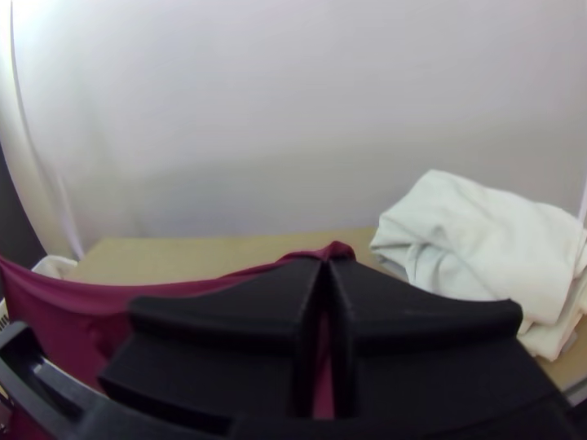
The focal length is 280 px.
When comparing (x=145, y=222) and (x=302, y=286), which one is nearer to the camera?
(x=302, y=286)

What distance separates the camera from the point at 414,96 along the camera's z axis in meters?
0.451

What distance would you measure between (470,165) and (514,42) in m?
0.284

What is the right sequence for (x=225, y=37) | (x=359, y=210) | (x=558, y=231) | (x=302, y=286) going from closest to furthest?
(x=302, y=286) → (x=558, y=231) → (x=225, y=37) → (x=359, y=210)

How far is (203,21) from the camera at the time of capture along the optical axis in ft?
1.478

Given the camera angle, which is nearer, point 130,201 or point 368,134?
point 368,134

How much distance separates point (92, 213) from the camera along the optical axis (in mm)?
880

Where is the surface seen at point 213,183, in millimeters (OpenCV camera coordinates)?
(-199, -85, 667)

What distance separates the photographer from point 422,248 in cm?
33.1

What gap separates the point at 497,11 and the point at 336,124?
0.413 m

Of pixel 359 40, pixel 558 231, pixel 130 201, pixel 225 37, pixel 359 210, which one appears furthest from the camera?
pixel 130 201

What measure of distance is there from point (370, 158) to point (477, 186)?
0.233 m

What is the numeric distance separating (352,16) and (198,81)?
0.346 metres

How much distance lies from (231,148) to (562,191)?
2.701 ft

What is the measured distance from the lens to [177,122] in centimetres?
59.6

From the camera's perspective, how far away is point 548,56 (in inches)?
12.22

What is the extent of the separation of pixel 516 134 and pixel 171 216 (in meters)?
0.900

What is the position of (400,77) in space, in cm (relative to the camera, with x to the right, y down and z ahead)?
(19.3, -25.9, 43.8)

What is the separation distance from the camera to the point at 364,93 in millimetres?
472

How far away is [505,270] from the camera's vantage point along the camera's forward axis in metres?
0.217

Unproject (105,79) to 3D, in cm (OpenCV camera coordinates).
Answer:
(-53.3, -35.6, 56.8)

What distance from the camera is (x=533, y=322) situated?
0.605 ft

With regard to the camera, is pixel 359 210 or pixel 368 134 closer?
pixel 368 134
